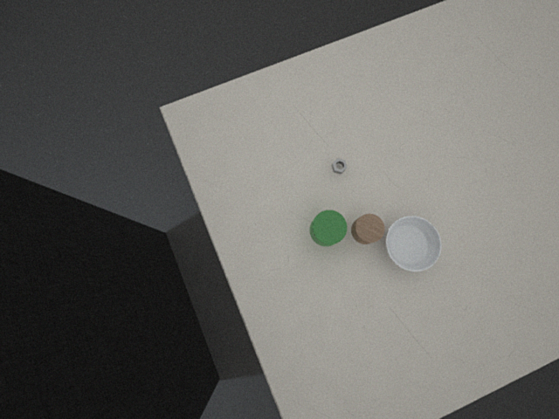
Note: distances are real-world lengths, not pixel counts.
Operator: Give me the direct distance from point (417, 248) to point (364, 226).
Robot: Around 88 mm.
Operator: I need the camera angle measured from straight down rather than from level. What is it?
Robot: Around 11 degrees.
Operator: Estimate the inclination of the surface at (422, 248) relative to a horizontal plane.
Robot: Around 1 degree.
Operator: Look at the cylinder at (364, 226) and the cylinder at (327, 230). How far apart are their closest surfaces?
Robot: Around 13 mm.
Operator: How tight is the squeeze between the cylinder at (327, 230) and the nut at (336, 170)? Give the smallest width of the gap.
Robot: Around 64 mm.
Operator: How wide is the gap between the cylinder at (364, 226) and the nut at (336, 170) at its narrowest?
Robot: Around 69 mm.
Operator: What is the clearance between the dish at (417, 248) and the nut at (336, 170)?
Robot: Around 100 mm.
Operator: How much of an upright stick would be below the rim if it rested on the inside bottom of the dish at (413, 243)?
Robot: Around 18 mm.
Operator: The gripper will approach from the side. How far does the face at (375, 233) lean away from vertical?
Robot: Around 90 degrees.
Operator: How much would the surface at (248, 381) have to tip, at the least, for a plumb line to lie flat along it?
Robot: Around 90 degrees.
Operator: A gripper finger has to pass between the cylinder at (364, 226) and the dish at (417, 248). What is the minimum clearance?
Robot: Around 6 mm.
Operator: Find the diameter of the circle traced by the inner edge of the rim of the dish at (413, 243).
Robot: Around 73 mm.
